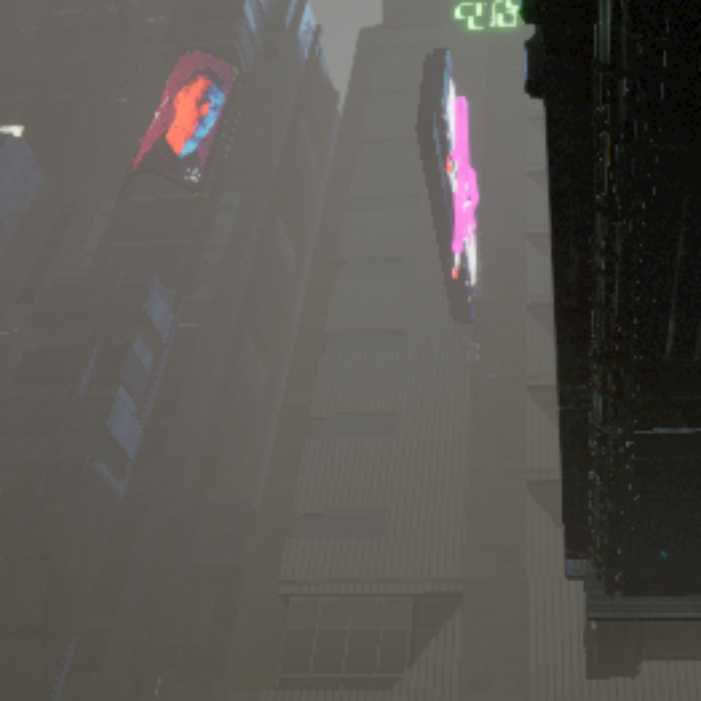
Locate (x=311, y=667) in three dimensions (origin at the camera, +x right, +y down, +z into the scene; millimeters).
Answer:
(-1605, 14670, 39585)

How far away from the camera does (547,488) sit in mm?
42426

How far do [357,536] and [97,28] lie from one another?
168 feet

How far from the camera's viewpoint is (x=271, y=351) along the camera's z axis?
61391mm

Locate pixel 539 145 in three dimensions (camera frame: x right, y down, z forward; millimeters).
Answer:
(13273, -14125, 58562)

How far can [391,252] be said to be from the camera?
54939 millimetres

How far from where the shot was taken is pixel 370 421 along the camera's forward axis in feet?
155

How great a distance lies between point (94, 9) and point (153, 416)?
1644 inches

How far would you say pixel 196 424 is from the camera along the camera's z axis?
51.1 m

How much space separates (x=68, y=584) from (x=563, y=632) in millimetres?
23684

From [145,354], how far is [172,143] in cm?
2084

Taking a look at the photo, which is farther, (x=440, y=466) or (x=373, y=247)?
(x=373, y=247)

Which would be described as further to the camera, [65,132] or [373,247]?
[65,132]

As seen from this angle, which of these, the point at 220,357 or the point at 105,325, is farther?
the point at 220,357

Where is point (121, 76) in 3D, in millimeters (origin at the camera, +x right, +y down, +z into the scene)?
(-18206, -22439, 74812)

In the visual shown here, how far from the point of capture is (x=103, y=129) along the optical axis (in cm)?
7054

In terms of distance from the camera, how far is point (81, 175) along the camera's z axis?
67.0m

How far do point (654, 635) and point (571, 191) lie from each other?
2021 centimetres

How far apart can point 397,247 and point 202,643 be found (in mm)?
26248

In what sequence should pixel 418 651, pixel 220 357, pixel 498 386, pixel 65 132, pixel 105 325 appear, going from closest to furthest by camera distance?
pixel 418 651 → pixel 498 386 → pixel 105 325 → pixel 220 357 → pixel 65 132

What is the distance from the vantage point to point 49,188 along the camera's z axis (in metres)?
65.0

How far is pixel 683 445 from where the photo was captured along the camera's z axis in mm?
11868

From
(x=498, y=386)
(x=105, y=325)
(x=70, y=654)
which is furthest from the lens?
(x=105, y=325)
